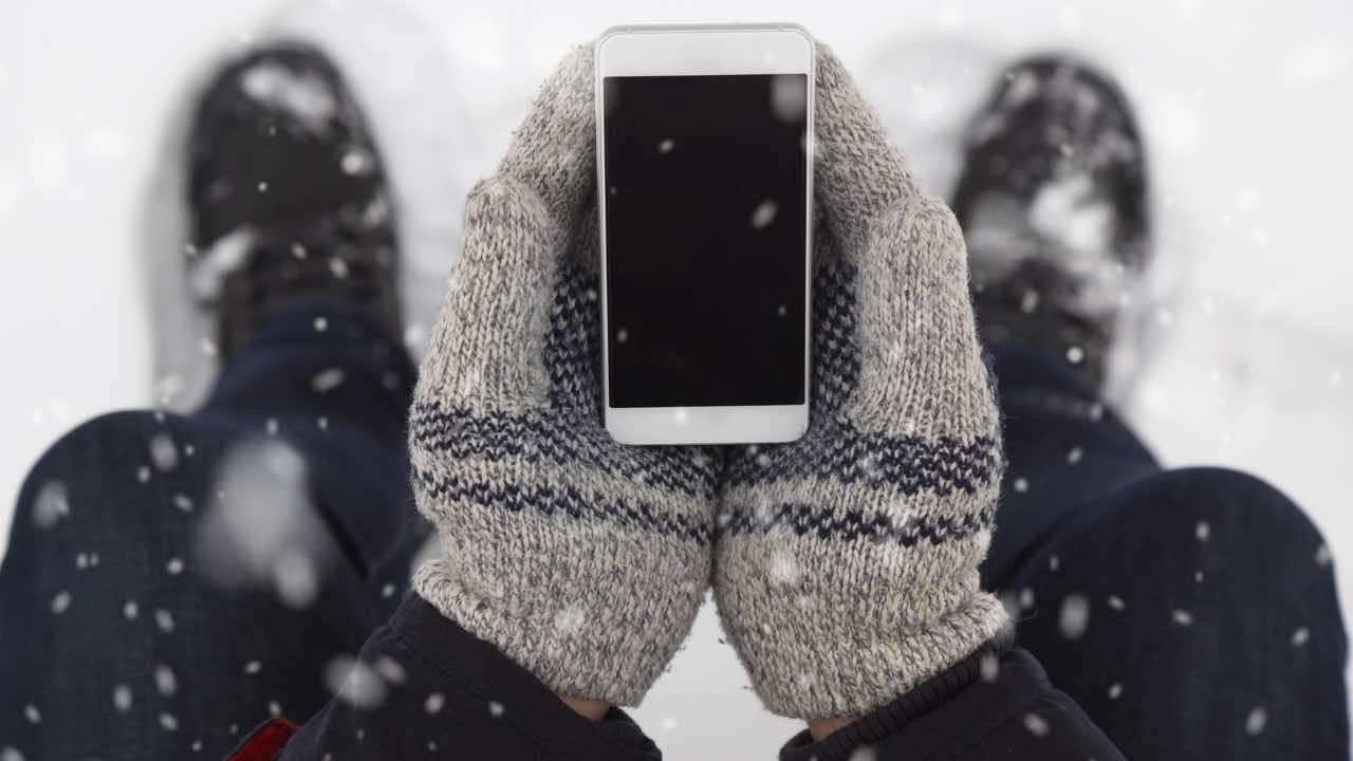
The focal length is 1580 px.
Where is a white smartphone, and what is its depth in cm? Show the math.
Position in the image: (705, 231)
Opposite edges: (705, 29), (705, 443)
Size in the image = 443 - 29 = 414 px
Physical size: about 14.6 cm
Distance = focal length * physical size / size in the image = 1580 * 14.6 / 414 = 55.7 cm
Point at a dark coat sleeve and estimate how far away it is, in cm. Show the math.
Position in the image: (969, 719)
Opposite edges: (782, 749), (1082, 711)
Size in the image = sqrt((1082 - 782)^2 + (749 - 711)^2) = 302 px
Physical size: about 9.9 cm
Distance = focal length * physical size / size in the image = 1580 * 9.9 / 302 = 51.8 cm
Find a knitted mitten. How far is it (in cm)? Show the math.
Position in the image: (866, 452)
Opposite edges: (839, 62), (845, 712)
Size in the image = sqrt((845 - 839)^2 + (712 - 62)^2) = 650 px
Physical size: about 21.9 cm
Distance = focal length * physical size / size in the image = 1580 * 21.9 / 650 = 53.2 cm
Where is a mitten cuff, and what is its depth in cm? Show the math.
Position in the image: (576, 613)
Opposite edges: (420, 595), (690, 625)
Size in the image = sqrt((690 - 420)^2 + (625 - 595)^2) = 272 px
Physical size: about 9.3 cm
Distance = focal length * physical size / size in the image = 1580 * 9.3 / 272 = 54.0 cm
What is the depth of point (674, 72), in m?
0.545
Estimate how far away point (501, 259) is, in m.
0.526
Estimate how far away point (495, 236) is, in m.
0.526
